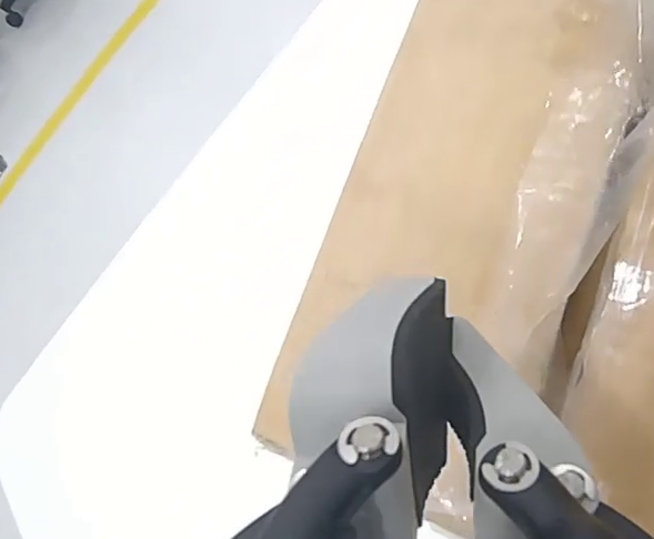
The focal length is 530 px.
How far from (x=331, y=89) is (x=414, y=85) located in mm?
295

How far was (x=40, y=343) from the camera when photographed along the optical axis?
1.769 metres

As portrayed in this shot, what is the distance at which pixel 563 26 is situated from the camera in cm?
21.4

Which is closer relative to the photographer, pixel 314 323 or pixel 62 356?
pixel 314 323

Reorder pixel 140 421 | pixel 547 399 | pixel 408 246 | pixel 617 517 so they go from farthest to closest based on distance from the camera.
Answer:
pixel 140 421 > pixel 408 246 > pixel 547 399 > pixel 617 517

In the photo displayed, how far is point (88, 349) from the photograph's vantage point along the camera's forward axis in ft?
1.921

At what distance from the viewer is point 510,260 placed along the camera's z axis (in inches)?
7.46

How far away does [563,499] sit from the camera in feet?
0.241

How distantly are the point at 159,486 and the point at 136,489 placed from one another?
28mm

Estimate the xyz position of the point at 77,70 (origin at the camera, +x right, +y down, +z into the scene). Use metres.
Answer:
(-0.939, -0.754, 2.305)

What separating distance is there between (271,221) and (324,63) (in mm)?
169

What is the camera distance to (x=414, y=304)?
114 mm

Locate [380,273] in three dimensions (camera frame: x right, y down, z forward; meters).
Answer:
(0.022, 0.002, 0.222)

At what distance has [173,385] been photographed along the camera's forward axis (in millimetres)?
501

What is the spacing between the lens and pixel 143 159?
183.6 centimetres

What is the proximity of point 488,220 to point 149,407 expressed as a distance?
40.3 cm

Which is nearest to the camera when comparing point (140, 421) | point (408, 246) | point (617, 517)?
point (617, 517)

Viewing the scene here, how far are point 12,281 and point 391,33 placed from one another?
1.850 metres

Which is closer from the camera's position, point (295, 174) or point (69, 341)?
point (295, 174)

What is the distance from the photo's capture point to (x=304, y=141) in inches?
20.61

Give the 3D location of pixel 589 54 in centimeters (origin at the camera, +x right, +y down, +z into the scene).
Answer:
(10.2, -8.6, 20.1)

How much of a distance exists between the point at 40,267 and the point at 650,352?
2.039m

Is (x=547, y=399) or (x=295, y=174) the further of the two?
(x=295, y=174)
